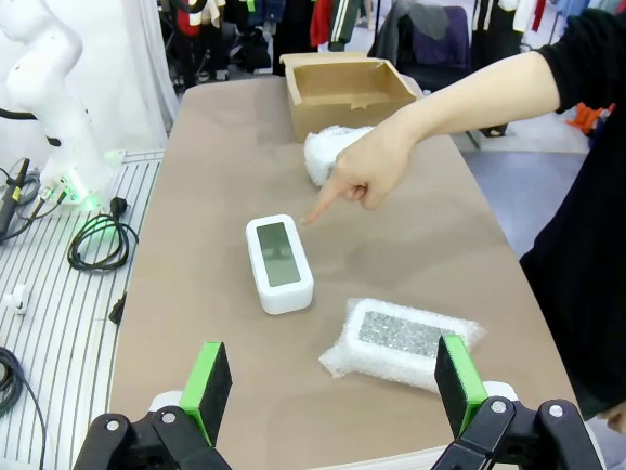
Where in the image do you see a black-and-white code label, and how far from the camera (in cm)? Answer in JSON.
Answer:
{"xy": [404, 340], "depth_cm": 42.0}

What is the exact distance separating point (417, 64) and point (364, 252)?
2.066 metres

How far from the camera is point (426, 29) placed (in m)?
2.198

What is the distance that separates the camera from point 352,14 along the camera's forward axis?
5.252ft

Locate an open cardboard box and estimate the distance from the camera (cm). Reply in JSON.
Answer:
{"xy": [347, 90], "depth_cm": 90.1}

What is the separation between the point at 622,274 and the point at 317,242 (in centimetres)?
45.6

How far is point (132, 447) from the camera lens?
0.283 ft

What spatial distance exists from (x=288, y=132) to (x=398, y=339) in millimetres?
519

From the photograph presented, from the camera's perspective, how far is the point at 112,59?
136.1 cm

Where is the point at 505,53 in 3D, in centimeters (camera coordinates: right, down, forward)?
(116.5, -111.5, 203.6)

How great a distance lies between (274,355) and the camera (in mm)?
471

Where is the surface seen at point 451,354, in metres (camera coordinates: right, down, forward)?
(0.044, 0.039, 0.118)

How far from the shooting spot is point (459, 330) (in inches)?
16.68

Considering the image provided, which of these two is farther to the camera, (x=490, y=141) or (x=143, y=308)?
(x=490, y=141)

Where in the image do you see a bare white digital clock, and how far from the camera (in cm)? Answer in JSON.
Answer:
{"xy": [279, 262], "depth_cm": 51.2}

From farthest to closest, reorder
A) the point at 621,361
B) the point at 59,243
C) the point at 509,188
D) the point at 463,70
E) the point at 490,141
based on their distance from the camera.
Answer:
the point at 490,141, the point at 463,70, the point at 509,188, the point at 59,243, the point at 621,361

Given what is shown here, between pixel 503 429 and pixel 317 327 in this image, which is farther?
pixel 317 327

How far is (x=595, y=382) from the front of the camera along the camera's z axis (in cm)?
51.6

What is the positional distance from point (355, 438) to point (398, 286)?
0.220 meters

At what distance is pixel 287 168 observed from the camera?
2.341 feet
